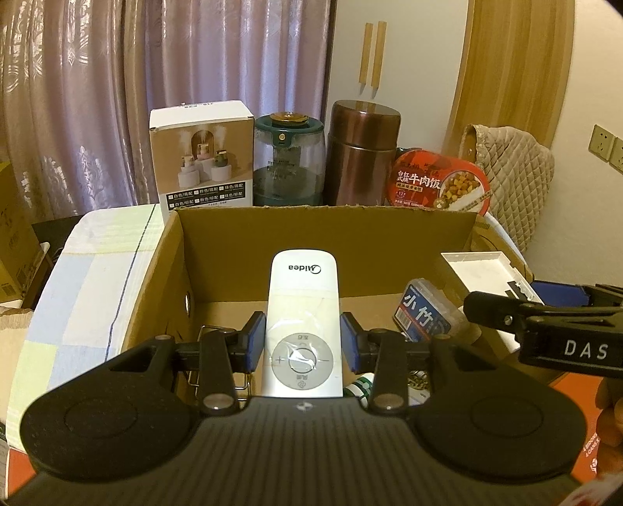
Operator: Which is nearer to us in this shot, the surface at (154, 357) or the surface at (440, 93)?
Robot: The surface at (154, 357)
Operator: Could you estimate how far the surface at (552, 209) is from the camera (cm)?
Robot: Around 68.3 cm
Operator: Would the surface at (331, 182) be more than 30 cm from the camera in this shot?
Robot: Yes
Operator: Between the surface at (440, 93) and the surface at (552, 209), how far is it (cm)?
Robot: Around 56.8 cm
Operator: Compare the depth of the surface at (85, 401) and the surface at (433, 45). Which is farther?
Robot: The surface at (433, 45)
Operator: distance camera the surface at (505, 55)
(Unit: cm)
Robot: Around 43.1 cm
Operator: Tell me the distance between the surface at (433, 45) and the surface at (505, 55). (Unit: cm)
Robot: Around 17.6 cm
